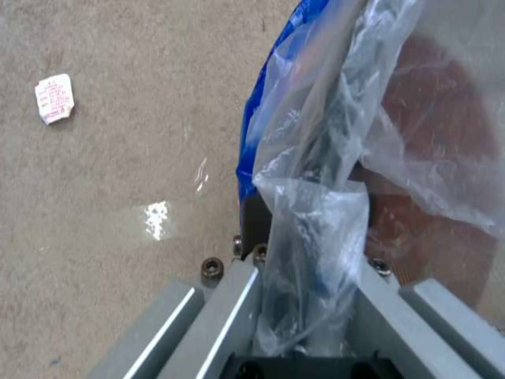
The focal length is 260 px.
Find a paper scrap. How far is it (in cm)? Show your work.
Location: (54, 98)
Edges: (37, 102), (73, 95)
Apparent size = √((73 − 37)² + (102 − 95)²) = 37 px
True size ≈ 4.9 cm
Depth = focal length × true size ÷ apparent size = 260 × 4.9 ÷ 37 = 34.4 cm
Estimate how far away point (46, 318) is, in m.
0.359
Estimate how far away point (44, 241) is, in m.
0.360
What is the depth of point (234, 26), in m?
0.400
